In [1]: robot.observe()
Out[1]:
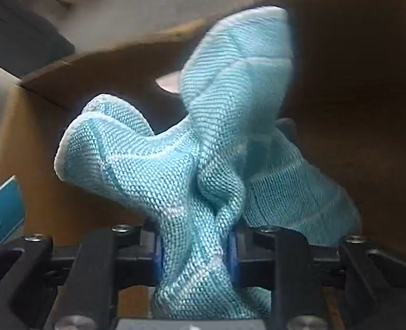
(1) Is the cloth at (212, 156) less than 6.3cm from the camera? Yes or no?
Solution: No
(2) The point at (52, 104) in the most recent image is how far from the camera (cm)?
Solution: 35.0cm
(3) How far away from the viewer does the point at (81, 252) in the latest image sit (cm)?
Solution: 9.5cm
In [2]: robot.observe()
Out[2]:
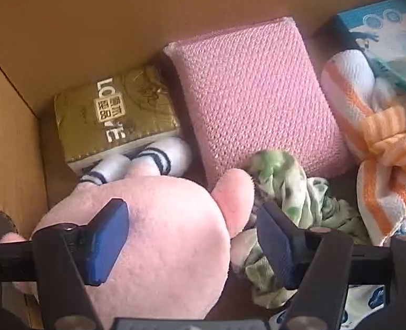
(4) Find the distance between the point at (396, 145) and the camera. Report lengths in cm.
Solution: 21.2cm
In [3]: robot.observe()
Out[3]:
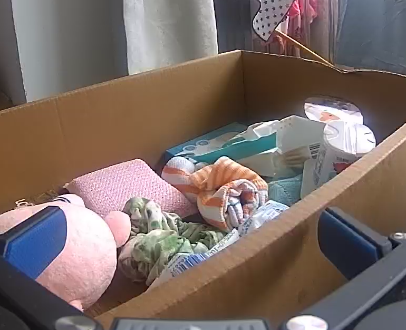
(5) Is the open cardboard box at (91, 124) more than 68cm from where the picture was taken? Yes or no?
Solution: No
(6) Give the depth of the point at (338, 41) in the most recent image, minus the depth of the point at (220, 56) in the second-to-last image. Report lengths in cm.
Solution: 144.2cm
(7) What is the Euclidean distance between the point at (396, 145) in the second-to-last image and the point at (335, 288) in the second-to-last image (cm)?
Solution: 16.1cm
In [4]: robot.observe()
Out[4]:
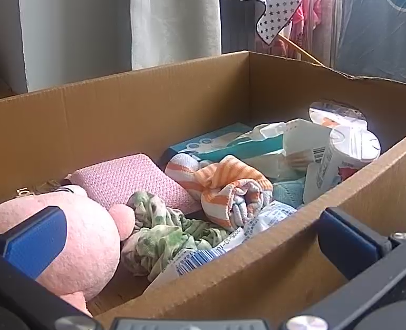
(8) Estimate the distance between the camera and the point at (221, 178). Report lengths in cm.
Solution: 33.3cm
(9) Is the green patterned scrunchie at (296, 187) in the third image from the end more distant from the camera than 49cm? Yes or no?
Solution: No
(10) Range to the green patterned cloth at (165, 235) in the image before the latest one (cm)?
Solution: 27.1cm
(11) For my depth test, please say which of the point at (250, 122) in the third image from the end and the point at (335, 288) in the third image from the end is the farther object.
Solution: The point at (250, 122) in the third image from the end
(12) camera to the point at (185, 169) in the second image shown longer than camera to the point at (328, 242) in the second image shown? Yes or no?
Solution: Yes
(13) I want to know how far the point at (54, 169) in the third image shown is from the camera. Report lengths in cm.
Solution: 40.0cm
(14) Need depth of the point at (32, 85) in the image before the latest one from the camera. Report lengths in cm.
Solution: 65.1cm
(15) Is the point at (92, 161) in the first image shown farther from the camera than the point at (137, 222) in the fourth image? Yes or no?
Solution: No
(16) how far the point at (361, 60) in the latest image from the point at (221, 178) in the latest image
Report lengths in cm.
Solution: 156.7cm
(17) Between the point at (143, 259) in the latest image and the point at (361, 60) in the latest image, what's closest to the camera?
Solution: The point at (143, 259) in the latest image
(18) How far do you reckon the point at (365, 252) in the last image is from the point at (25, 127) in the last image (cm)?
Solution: 34.6cm
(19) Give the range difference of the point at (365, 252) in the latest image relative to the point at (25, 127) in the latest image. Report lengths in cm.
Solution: -25.8cm
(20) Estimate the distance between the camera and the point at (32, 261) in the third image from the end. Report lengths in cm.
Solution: 9.6cm
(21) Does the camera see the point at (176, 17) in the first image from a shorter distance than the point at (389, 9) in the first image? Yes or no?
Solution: No
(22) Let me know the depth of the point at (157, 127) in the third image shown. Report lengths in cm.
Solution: 47.2cm
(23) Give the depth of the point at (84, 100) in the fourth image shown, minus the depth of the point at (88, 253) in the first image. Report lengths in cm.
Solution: 30.8cm
